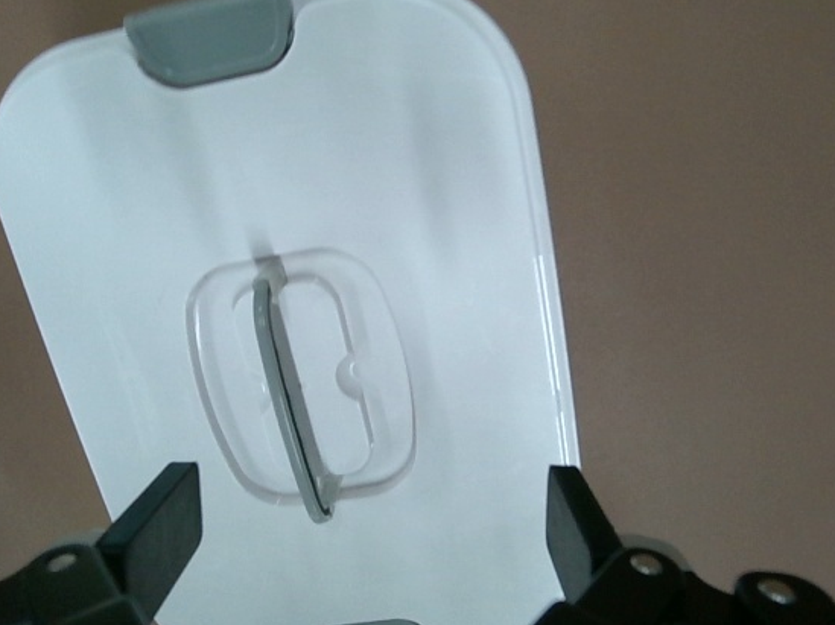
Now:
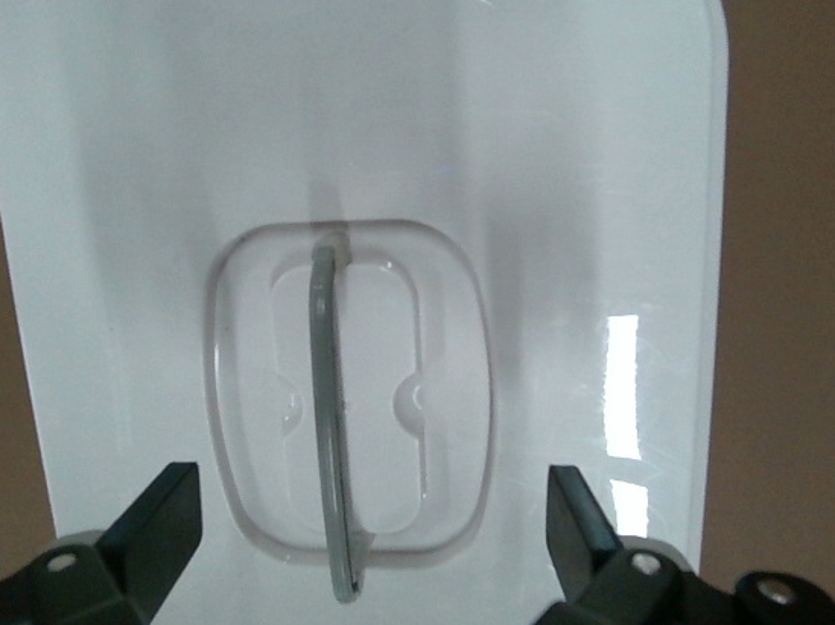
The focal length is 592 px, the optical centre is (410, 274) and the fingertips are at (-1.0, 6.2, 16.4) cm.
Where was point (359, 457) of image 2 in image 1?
[319, 422]
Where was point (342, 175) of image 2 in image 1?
[269, 223]
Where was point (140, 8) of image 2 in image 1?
[101, 124]
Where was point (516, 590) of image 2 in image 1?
[449, 503]
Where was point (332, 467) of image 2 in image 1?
[291, 437]
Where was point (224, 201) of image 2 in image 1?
[187, 252]
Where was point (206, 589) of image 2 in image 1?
[219, 532]
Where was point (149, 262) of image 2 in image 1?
[141, 305]
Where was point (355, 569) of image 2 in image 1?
[326, 505]
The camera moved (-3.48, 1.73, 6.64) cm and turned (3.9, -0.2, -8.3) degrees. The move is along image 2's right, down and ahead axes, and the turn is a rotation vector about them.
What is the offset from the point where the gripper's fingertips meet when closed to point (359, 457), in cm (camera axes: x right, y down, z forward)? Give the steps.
In image 1: (319, 422)
Lens distortion: small
With the camera's turn undone = (319, 422) rotated by (-3.9, 0.2, 8.3) degrees = (296, 450)
Shift in x = 296 - 359 = -63 px
Pixels from centre = 296 - 410 = -114 px
Depth = (focal length · move right - pixels from centre · move ahead) / shift = (592 · (-3.48) - (-114) · 6.64) / (-63) = (-2060.16 - (-756.96)) / (-63) = -1303.2 / (-63) = 20.7 cm
Right of the camera = (x - centre x) · depth / focal length = (359 - 410) · 20.7 / 592 = -1.8 cm
Down from the camera = (y - centre y) · depth / focal length = (457 - 274) · 20.7 / 592 = 6.4 cm
Offset = (right, down, depth) - fingertips = (-1.8, 6.4, 20.7) - (-1.0, 6.2, 16.4) = (-0.8, 0.2, 4.3) cm
Would the fingertips close on that exact spot? no
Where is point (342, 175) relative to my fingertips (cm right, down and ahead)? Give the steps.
In image 1: (269, 223)
Lens distortion: small
With the camera's turn undone = (269, 223) rotated by (-3.9, 0.2, 8.3) degrees = (278, 244)
Shift in y = 244 - 175 = 69 px
Pixels from centre = 244 - 274 = -30 px
Depth = (focal length · move down - pixels from centre · move ahead) / shift = (592 · 1.73 - (-30) · 6.64) / 69 = (1024.16 - (-199.2)) / 69 = 1223.36 / 69 = 17.7 cm
Right of the camera = (x - centre x) · depth / focal length = (342 - 410) · 17.7 / 592 = -2.0 cm
Down from the camera = (y - centre y) · depth / focal length = (175 - 274) · 17.7 / 592 = -3.0 cm
Offset = (right, down, depth) - fingertips = (-2.0, -3.0, 17.7) - (-1.0, 6.2, 16.4) = (-1.0, -9.2, 1.3) cm
Would the fingertips close on that exact spot? no
